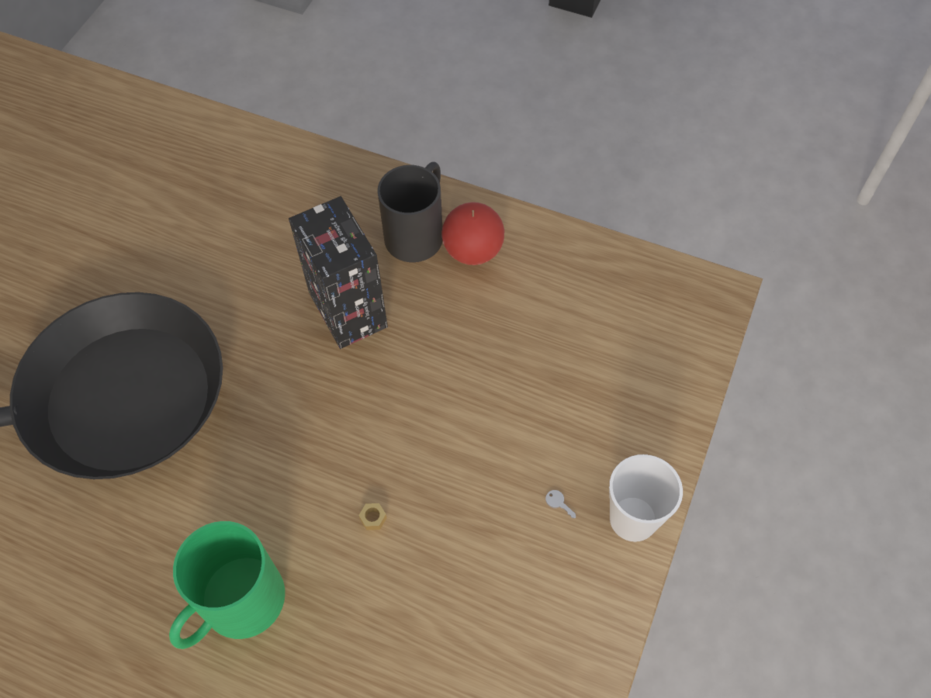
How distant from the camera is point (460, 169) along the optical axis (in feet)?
7.661

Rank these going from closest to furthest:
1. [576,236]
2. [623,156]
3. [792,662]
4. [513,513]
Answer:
[513,513]
[576,236]
[792,662]
[623,156]

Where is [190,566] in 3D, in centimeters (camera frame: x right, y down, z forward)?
(-27.5, 21.8, 97.8)

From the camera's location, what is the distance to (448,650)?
100.7cm

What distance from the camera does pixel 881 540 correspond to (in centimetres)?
187.9

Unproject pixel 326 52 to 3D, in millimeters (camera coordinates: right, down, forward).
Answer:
(-360, -768, 2528)

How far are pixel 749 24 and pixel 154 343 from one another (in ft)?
6.465

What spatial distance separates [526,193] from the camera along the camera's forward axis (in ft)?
7.539

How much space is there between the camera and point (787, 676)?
1758mm

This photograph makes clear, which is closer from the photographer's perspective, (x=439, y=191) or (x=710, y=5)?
(x=439, y=191)

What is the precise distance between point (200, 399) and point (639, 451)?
1.685ft

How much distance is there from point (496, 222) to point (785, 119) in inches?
58.24

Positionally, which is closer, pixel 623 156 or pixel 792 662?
pixel 792 662

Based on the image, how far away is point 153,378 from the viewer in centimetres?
116.1

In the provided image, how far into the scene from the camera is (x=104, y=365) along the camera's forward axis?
3.837 feet

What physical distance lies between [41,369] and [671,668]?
3.948 feet

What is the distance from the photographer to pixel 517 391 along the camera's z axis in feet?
3.781
